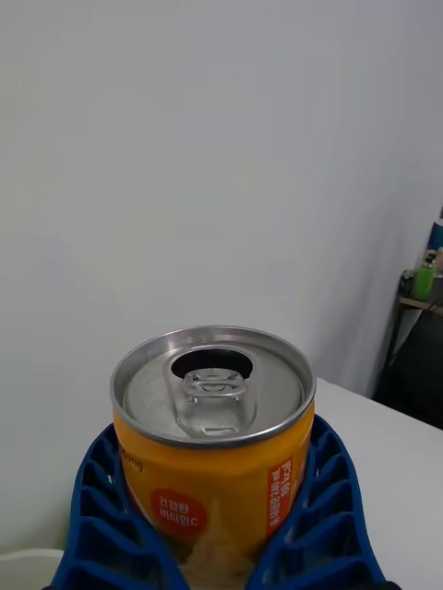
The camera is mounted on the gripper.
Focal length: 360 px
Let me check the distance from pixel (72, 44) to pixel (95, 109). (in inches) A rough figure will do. Approx. 2 inches.
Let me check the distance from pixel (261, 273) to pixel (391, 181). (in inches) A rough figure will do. Approx. 27 inches.
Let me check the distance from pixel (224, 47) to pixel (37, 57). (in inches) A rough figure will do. Approx. 9 inches.
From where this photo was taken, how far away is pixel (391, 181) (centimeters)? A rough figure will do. Approx. 105 centimeters.
